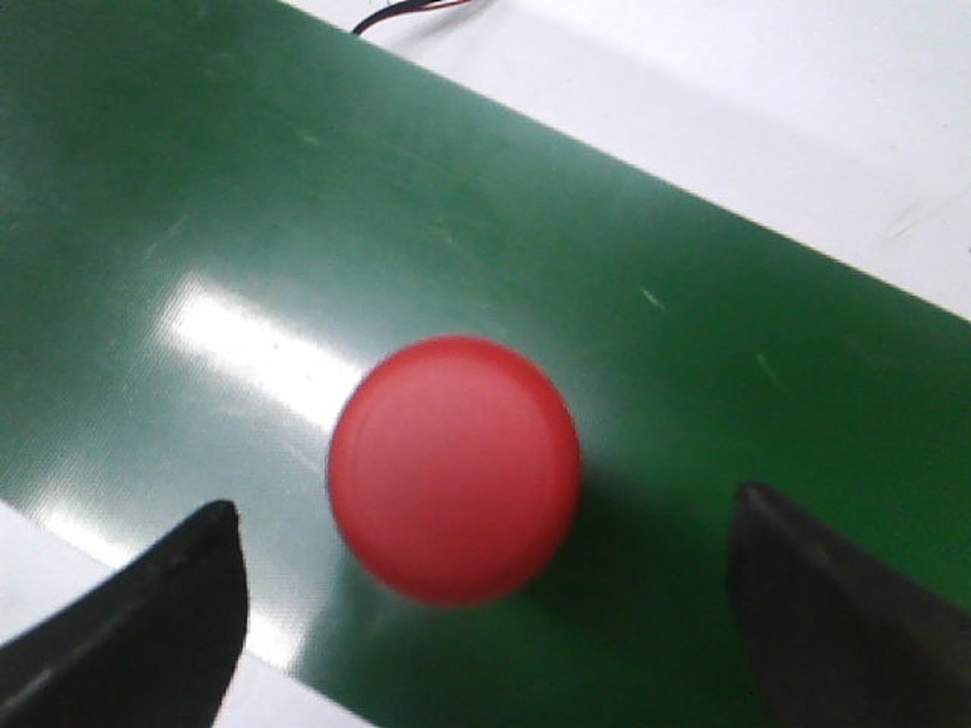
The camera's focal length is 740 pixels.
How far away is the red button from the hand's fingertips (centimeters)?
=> Approx. 1.8 centimetres
